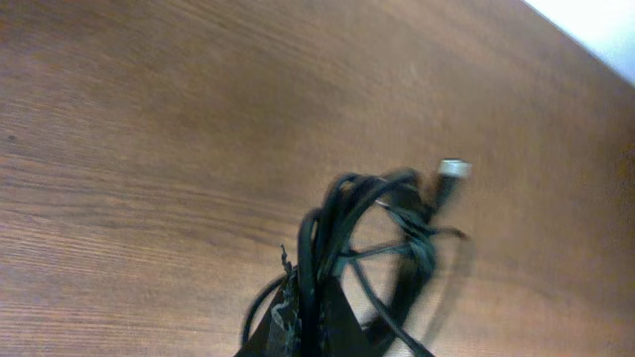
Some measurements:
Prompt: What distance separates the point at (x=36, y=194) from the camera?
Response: 20.4 cm

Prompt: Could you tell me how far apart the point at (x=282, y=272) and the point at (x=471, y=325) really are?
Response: 23.6 cm

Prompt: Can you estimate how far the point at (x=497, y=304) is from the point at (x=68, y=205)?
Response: 43.3 cm

